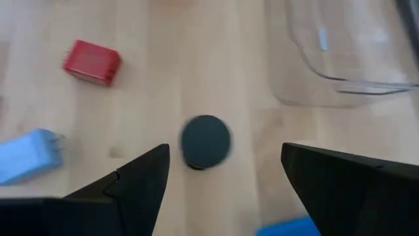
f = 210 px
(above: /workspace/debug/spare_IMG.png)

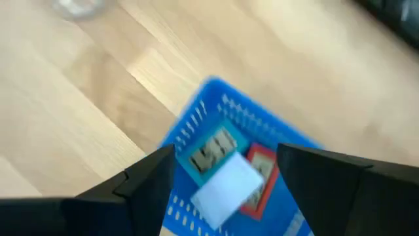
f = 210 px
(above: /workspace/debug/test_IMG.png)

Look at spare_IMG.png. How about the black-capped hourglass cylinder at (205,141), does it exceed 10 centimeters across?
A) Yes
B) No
B)
